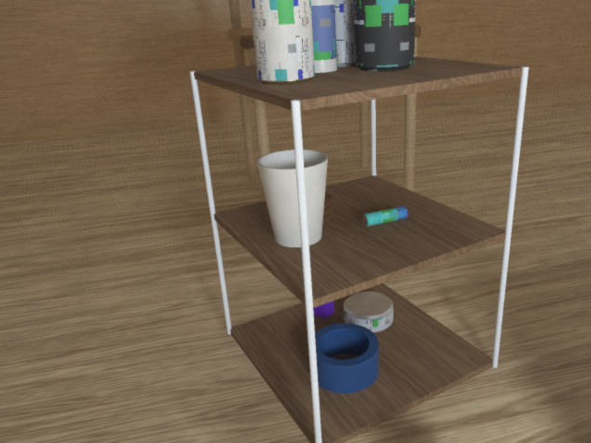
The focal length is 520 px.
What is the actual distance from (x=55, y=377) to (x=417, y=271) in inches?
26.75

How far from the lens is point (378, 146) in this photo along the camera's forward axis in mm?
1968

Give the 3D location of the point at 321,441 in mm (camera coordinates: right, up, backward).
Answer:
(33, -279, -656)

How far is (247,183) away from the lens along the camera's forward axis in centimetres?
165.8

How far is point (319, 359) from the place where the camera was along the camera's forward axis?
731 mm

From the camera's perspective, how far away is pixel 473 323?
877 mm

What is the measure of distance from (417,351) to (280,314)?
25.7 centimetres

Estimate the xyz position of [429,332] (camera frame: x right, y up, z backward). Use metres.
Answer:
(0.223, -0.184, -0.846)

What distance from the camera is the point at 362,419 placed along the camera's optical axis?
68.4cm

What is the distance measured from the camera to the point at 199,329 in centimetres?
92.5

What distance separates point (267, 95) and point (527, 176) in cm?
125.3

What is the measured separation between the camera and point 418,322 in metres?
0.88

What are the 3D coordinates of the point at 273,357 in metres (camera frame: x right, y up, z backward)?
(-0.034, -0.215, -0.820)

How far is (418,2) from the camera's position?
8.255 feet

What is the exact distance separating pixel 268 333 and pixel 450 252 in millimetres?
371

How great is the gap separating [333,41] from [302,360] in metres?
0.47

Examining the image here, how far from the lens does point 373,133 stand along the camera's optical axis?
909mm

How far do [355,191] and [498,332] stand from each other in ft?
1.04
